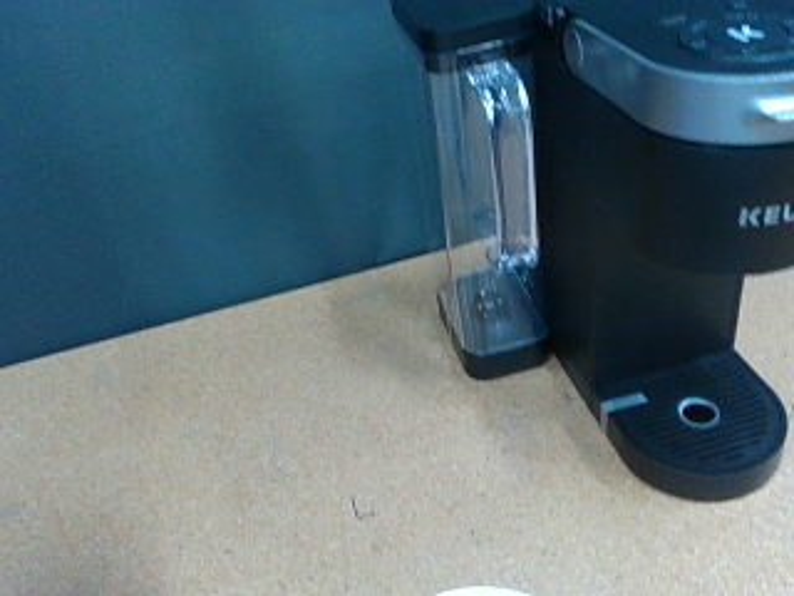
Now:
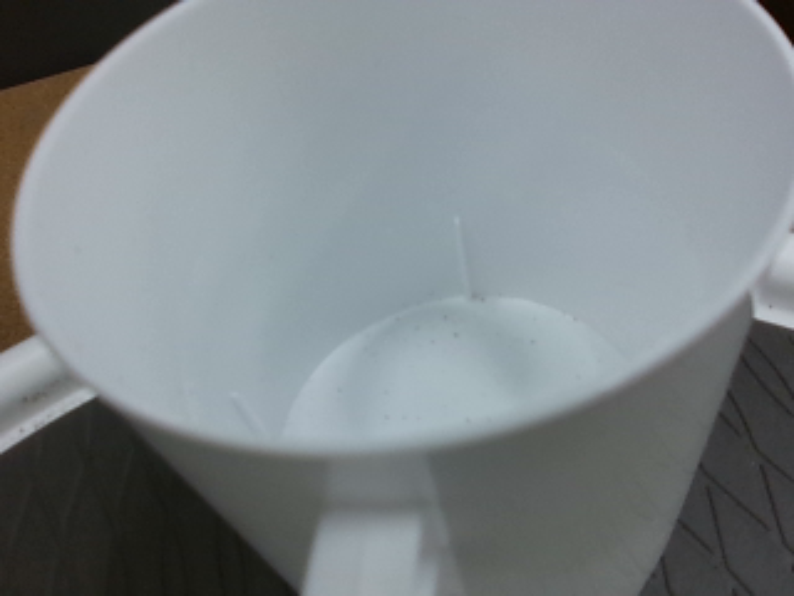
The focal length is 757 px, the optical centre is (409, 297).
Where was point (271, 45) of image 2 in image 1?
out of view
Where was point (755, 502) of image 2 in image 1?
out of view
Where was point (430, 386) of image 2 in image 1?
out of view
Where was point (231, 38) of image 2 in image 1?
out of view
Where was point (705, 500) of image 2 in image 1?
out of view
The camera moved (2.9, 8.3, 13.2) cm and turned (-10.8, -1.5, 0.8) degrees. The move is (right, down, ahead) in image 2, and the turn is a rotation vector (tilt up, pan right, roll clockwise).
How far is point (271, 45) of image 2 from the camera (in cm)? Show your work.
Match in image 1: out of view, so can't triangulate
Depth ≈ 9.2 cm
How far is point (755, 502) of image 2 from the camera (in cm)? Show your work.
Match in image 1: out of view, so can't triangulate
Depth ≈ 11.6 cm
